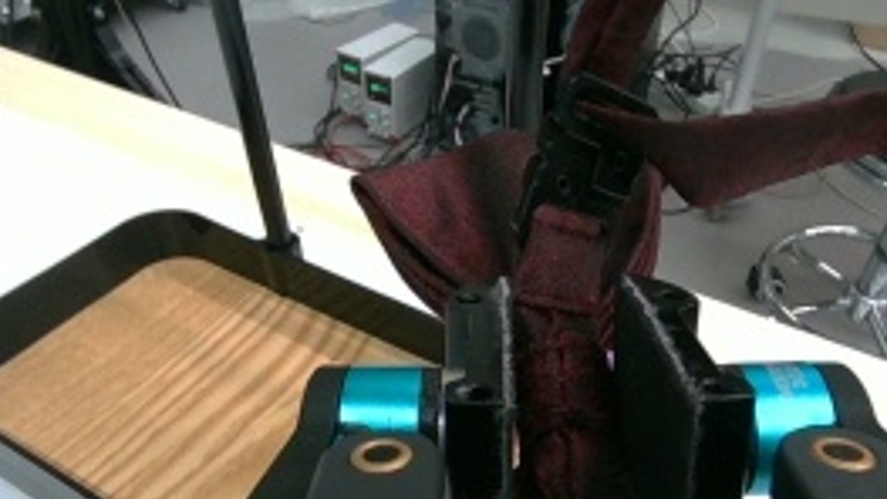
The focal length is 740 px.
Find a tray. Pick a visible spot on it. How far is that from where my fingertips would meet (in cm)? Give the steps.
Where the fingertips would meet: pixel (546, 355), depth ≈ 11.2 cm
Tray: pixel (112, 386), depth ≈ 22.5 cm
Ahead = object depth − fingertip depth = 22.5 − 11.2 = 11.3 cm
Right of the fingertips ≈ -12.4 cm
Down from the fingertips ≈ 1.6 cm
Distance = √(ahead² + right² + down²) = √(11.3² + (-12.4)² + 1.6²) = 16.9 cm
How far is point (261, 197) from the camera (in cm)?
23.0
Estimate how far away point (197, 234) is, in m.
0.263
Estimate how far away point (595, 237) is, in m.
0.141
